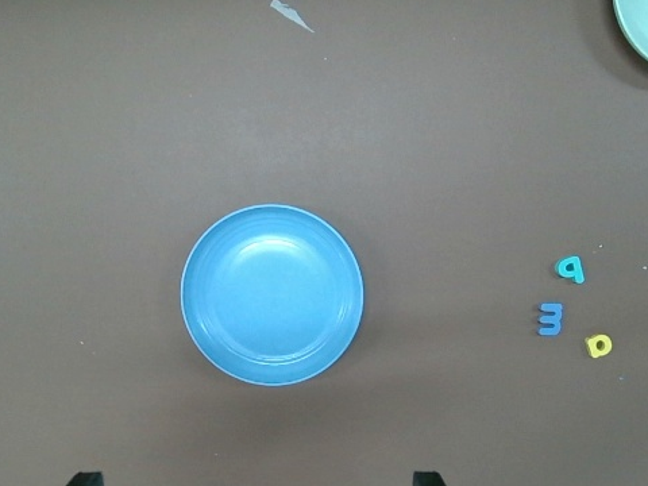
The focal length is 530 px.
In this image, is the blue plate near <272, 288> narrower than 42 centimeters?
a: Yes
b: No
a: Yes

